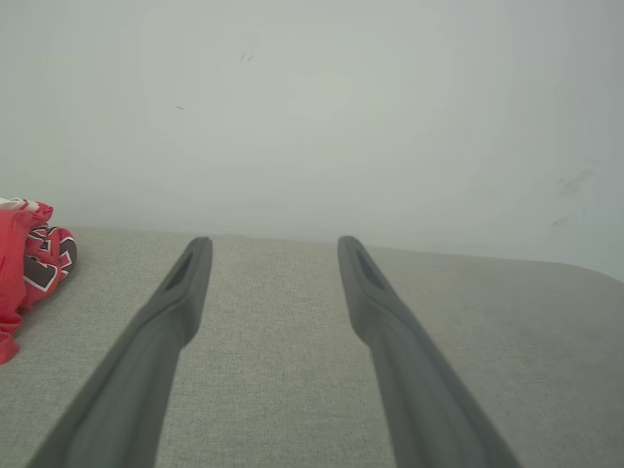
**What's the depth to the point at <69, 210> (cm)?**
56

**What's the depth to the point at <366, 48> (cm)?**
52

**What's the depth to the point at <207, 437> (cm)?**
21

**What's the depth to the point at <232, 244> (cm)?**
45

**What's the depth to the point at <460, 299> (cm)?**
41

